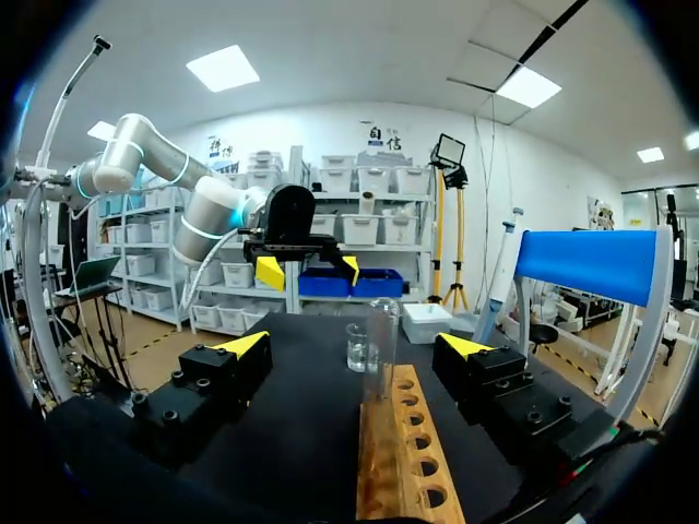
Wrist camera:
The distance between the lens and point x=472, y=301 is 2.4 m.
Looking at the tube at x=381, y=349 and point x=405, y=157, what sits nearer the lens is the tube at x=381, y=349.
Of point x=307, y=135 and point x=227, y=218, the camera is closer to point x=227, y=218.
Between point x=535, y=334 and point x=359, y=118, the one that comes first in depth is point x=535, y=334.
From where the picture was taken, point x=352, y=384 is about 0.4 m away.
